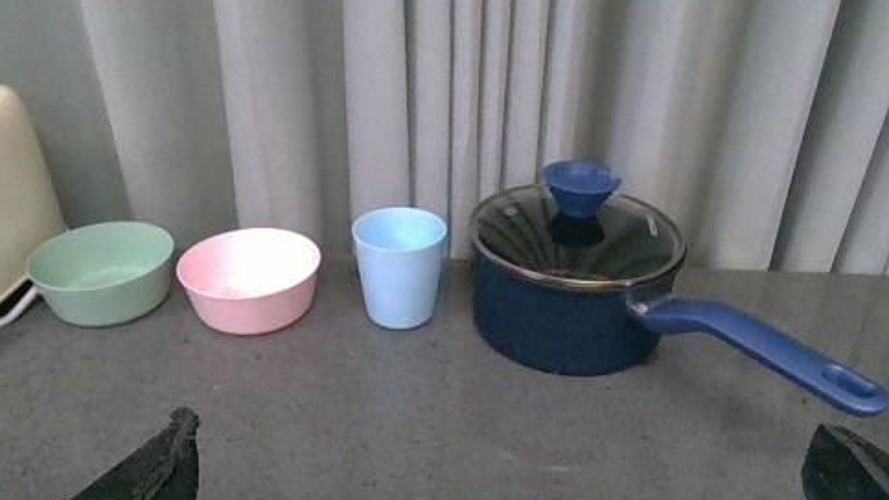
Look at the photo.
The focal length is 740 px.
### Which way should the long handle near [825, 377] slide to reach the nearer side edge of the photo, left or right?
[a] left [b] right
[b] right

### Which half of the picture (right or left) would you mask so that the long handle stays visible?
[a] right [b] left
[b] left

